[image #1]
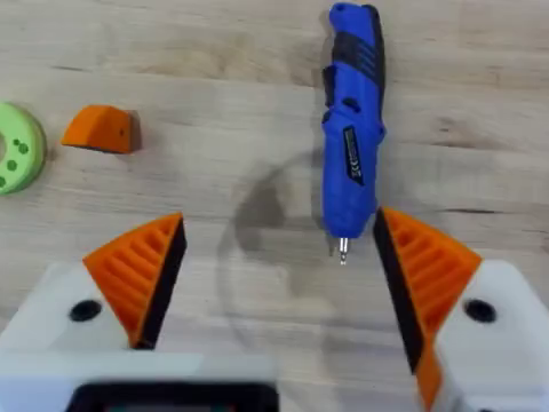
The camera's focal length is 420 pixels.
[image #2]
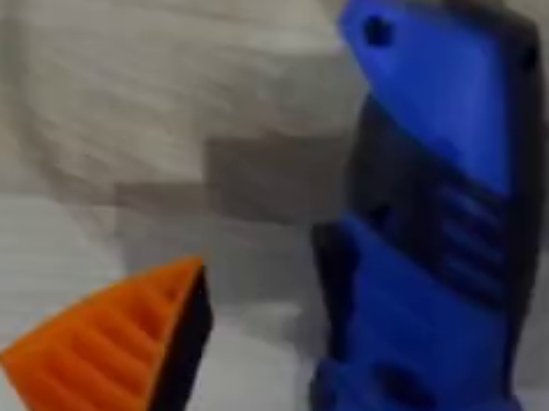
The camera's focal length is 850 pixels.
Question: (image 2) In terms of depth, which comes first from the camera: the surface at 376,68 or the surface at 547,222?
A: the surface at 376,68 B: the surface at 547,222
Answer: A: the surface at 376,68

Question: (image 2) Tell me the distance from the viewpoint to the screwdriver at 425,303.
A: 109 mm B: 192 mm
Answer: B: 192 mm

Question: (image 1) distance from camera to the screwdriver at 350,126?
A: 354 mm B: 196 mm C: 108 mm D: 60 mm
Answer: A: 354 mm

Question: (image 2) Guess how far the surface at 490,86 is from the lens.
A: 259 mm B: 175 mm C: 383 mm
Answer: B: 175 mm

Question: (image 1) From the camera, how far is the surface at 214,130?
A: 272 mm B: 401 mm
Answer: B: 401 mm

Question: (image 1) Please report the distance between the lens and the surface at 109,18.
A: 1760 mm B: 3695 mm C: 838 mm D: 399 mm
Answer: D: 399 mm

